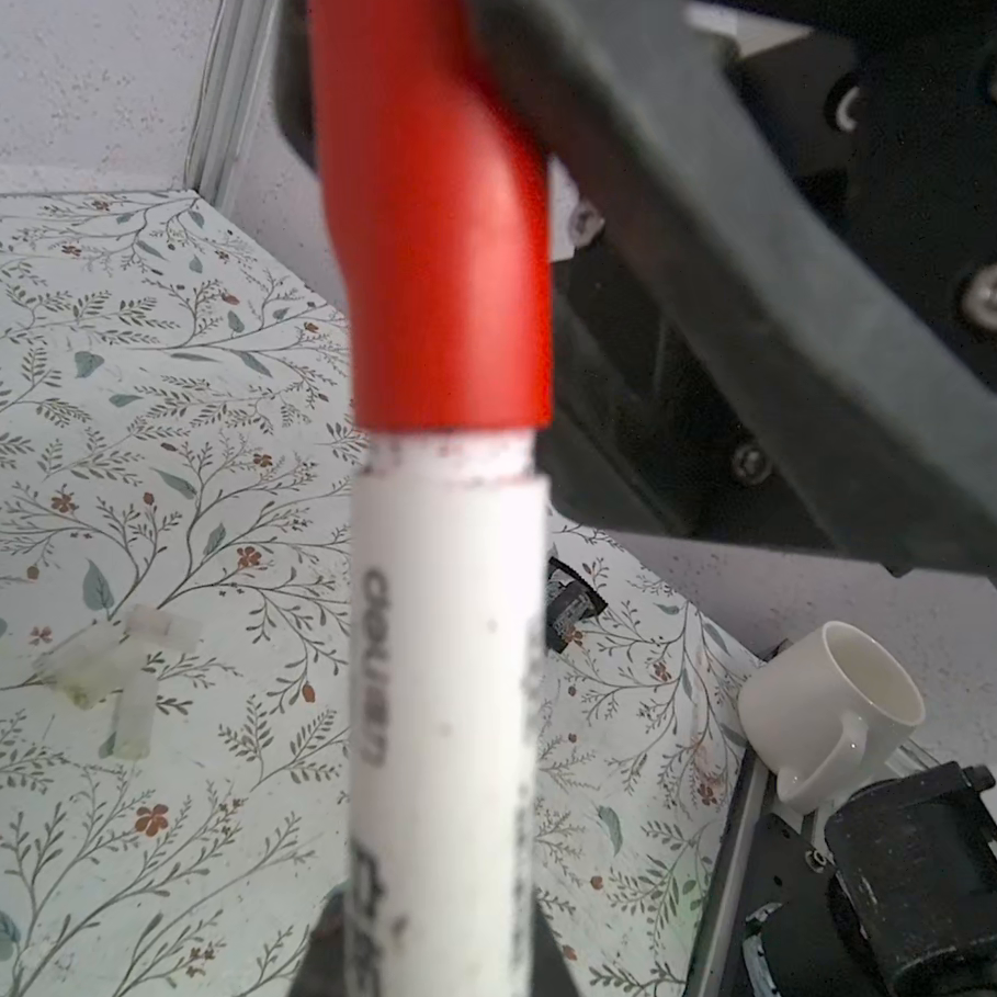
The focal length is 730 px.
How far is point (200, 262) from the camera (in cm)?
67.0
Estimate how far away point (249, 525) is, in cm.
47.0
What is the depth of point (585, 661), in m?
0.520
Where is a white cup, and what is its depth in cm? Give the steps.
Location: (833, 706)
Endpoints: (759, 756), (902, 666)
Apparent size = √((902 - 759)² + (756 - 666)²) = 169 px
Physical size ≈ 11.6 cm
Distance from the camera = focal length · physical size / apparent size = 730 · 11.6 / 169 = 50.1 cm
